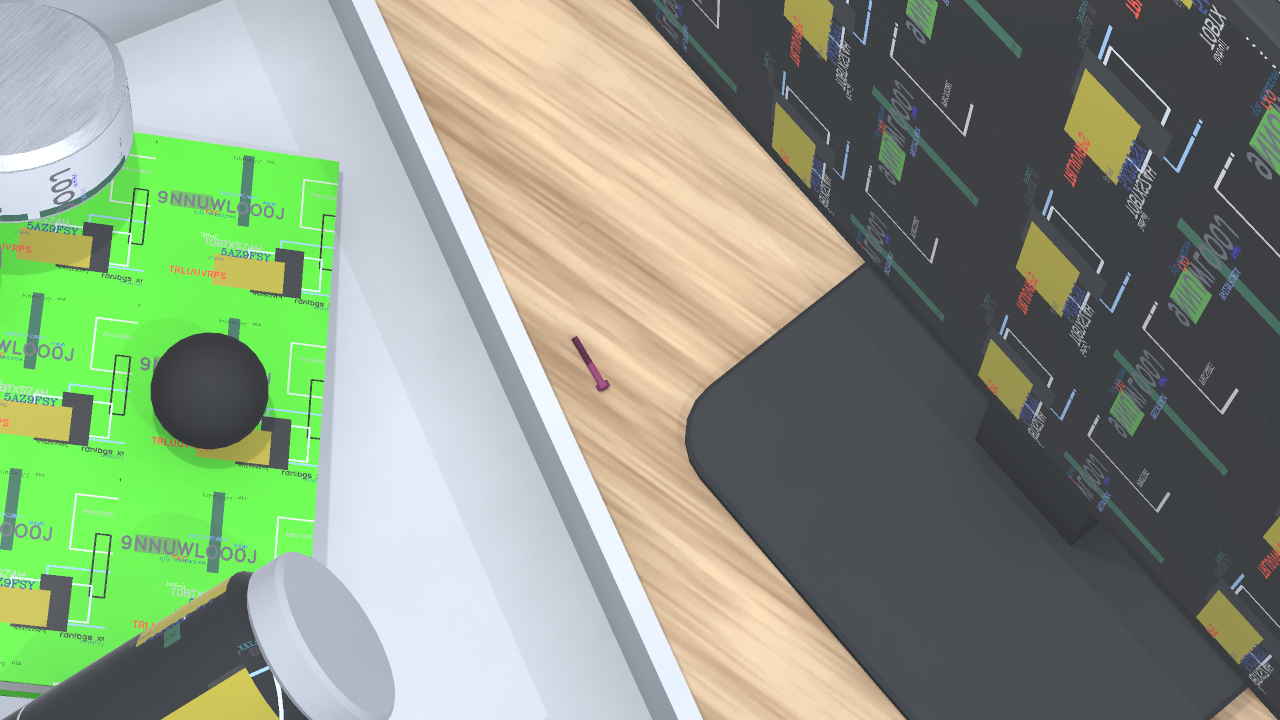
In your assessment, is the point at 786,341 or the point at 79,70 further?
the point at 786,341

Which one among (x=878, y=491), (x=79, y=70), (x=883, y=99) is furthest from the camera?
(x=878, y=491)

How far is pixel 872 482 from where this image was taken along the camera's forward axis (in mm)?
1062

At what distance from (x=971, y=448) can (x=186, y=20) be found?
364 mm

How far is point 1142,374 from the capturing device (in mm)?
833

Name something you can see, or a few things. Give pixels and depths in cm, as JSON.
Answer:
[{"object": "bolt", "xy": [590, 365], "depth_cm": 108.4}]

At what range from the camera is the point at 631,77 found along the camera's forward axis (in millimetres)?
1125

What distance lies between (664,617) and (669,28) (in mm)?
225

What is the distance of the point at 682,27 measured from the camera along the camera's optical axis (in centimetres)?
99.5

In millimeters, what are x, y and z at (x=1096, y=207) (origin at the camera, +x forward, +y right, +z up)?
(776, 128, 43)

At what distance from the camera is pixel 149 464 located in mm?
1015

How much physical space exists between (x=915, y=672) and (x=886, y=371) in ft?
0.390

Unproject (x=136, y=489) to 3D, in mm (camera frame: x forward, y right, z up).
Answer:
(1009, -184, -47)

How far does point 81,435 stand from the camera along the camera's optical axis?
1014 millimetres

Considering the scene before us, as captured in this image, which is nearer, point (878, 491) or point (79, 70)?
point (79, 70)

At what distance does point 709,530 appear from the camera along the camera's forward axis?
3.501 feet

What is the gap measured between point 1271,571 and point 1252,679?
9.7 centimetres

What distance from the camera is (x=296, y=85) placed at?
3.683 ft
